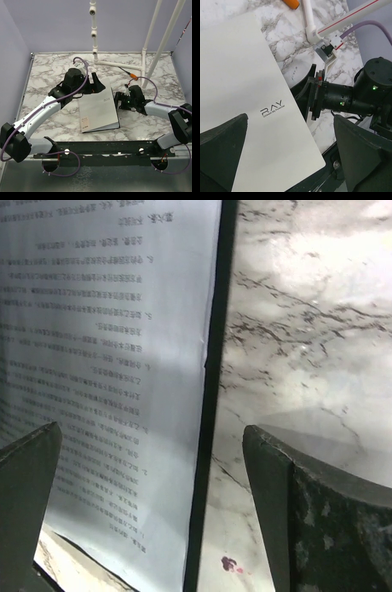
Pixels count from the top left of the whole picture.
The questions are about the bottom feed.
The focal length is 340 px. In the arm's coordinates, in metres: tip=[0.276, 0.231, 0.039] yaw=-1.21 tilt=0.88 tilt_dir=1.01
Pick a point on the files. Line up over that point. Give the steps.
Files: at (102, 354)
Going straight down, the gripper lands at: (181, 420)
Error right in the image ≈ -0.053 m
Error up in the image ≈ 0.031 m
Image right, in the arm's axes = (cos(yaw), sin(yaw)) = (cos(-1.21), sin(-1.21)) = (0.353, -0.936)
Image up, in the arm's axes = (-sin(yaw), cos(yaw)) = (0.936, 0.353)
Move = error right × image right + error up × image up = -0.053 × (0.353, -0.936) + 0.031 × (0.936, 0.353) = (0.010, 0.061) m
Goal = tip + move = (0.276, 0.231) + (0.010, 0.061) = (0.286, 0.292) m
Length of the move = √(0.010² + 0.061²) = 0.062 m
Lined up before moving (within 0.02 m)? 0.062 ≥ 0.02, so no
